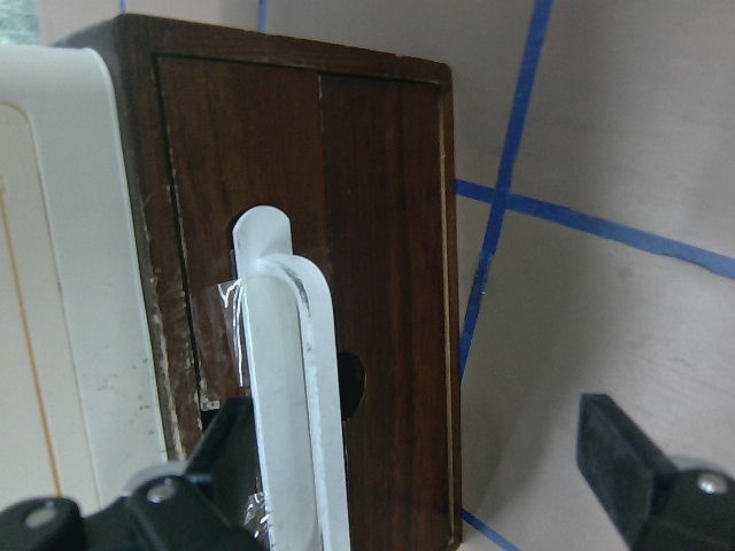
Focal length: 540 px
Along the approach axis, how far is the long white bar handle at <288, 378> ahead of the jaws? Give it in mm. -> Approximately 82 millimetres.
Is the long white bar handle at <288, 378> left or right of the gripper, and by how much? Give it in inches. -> Something like 2.1 inches left.
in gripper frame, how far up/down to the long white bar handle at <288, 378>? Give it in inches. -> Go 1.1 inches down.
